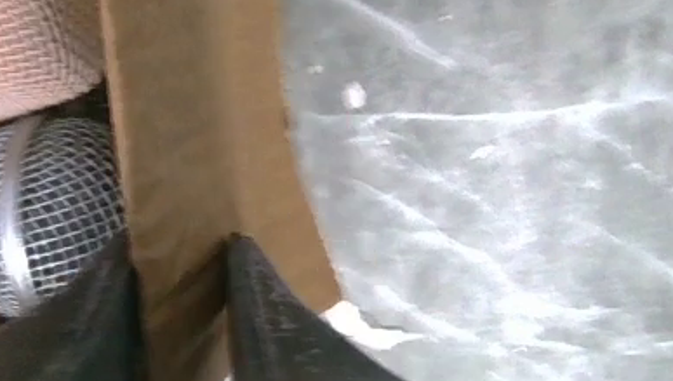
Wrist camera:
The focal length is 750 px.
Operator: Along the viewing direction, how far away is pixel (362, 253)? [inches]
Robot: 10.5 in.
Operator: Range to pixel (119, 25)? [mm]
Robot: 111 mm.
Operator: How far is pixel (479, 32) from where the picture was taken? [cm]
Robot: 24.7 cm.
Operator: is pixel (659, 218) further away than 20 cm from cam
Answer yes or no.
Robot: Yes.
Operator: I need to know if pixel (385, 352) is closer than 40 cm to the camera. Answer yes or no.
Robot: Yes.
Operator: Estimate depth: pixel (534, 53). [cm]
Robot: 25.1 cm.
